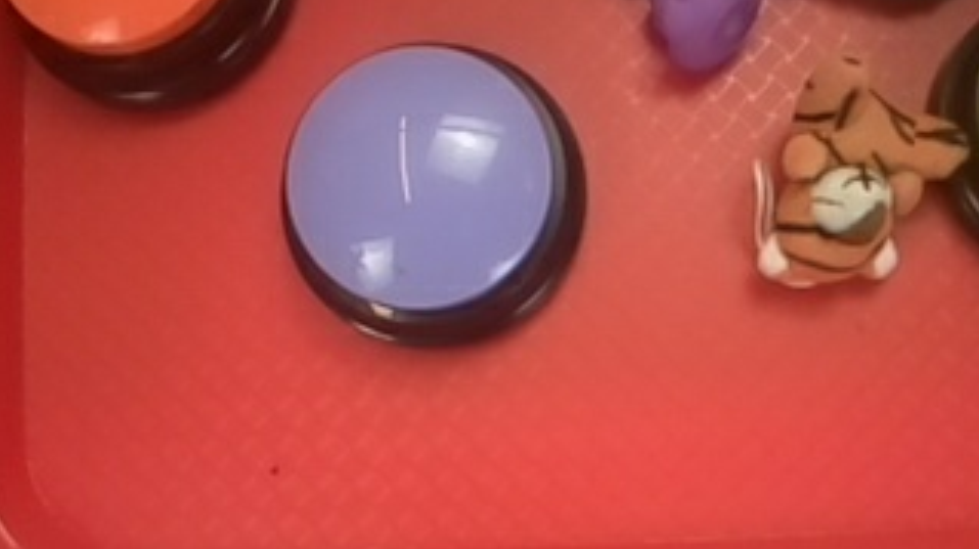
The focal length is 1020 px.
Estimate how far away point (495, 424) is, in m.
0.296
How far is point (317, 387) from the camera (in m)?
0.296
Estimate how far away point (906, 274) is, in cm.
30.0
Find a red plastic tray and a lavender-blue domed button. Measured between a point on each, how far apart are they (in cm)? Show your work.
Red plastic tray: at (213, 510), depth ≈ 29.4 cm
Lavender-blue domed button: at (428, 173), depth ≈ 26.9 cm
Offset across the image ≈ 11.5 cm
Depth offset = 29.4 − 26.9 = 2.5 cm
Straight-line distance = √(offset across the image² + depth offset²) = √(11.5² + 2.5²) = 11.8 cm
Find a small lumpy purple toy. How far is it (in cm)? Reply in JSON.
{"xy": [701, 10], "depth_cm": 27.6}
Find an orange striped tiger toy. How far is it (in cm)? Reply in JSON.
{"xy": [845, 173], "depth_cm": 27.1}
